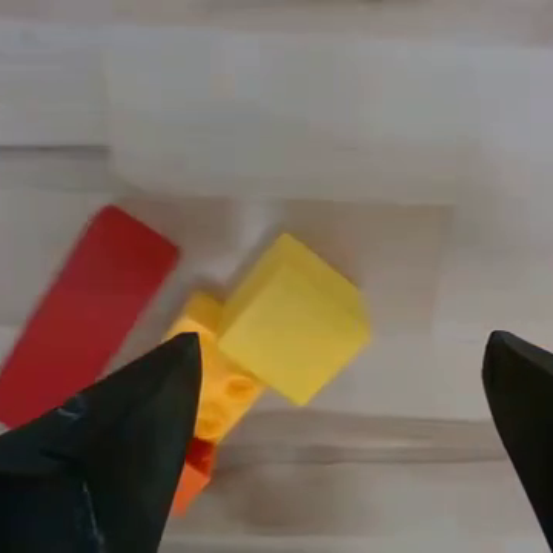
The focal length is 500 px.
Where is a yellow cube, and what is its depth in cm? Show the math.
Pixel: (294, 323)
Edges: (254, 375), (336, 272)
Size in the image = sqrt((336 - 254)**2 + (375 - 272)**2) = 132 px
True size ~ 3.6 cm
Distance = focal length * true size / size in the image = 500 * 3.6 / 132 = 13.6 cm
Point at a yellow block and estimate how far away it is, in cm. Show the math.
Pixel: (232, 390)
Edges: (194, 294), (233, 424)
Size in the image = sqrt((233 - 194)**2 + (424 - 294)**2) = 136 px
True size ~ 4.0 cm
Distance = focal length * true size / size in the image = 500 * 4.0 / 136 = 14.7 cm
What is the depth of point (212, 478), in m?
0.18
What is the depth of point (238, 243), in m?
0.15
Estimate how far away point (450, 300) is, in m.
0.16
